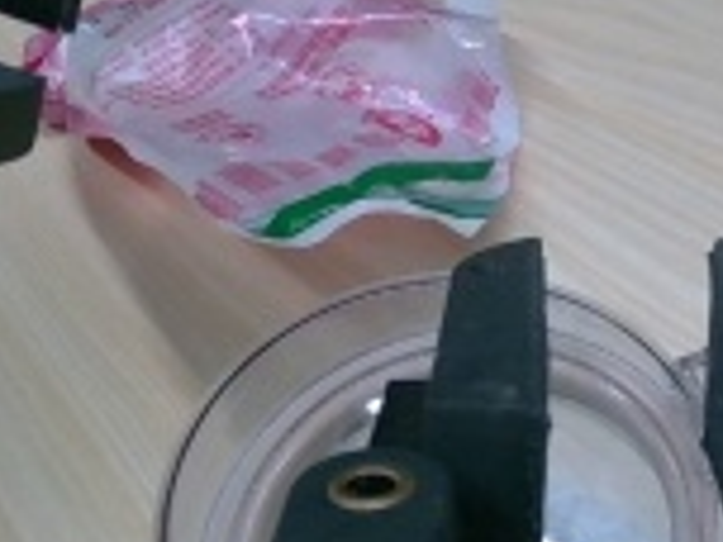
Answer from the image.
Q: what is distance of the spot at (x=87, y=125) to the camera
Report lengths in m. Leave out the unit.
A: 0.366
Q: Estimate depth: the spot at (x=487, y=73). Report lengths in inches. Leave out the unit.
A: 13.4
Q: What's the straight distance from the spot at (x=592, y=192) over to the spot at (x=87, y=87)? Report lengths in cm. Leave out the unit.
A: 17.0
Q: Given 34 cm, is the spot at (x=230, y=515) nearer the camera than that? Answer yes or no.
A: Yes.
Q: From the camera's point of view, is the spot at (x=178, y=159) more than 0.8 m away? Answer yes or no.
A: No.
